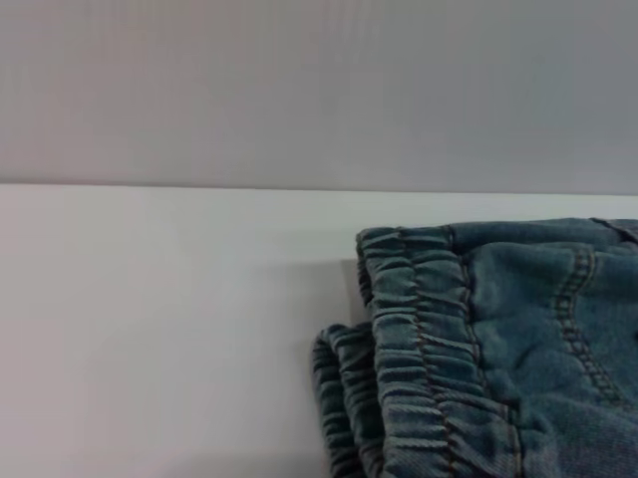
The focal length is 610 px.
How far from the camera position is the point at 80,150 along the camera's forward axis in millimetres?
323

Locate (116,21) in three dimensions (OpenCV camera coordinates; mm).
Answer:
(-87, -98, 273)

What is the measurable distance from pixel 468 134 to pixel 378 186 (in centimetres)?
5.7

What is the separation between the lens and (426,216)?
33.9cm

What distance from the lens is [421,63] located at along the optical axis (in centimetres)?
30.1

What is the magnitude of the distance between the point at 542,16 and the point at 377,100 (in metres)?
0.086

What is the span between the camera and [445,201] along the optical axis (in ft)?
1.147

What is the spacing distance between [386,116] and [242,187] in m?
0.089

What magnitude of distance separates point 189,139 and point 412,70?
11.9 cm

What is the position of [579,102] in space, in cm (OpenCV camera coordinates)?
(14.3, -7.5, 32.9)

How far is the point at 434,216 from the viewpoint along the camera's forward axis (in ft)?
1.116

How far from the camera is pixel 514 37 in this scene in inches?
11.65

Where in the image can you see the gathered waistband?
(429, 340)

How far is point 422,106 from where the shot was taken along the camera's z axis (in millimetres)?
318

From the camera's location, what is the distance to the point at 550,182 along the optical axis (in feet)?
1.200
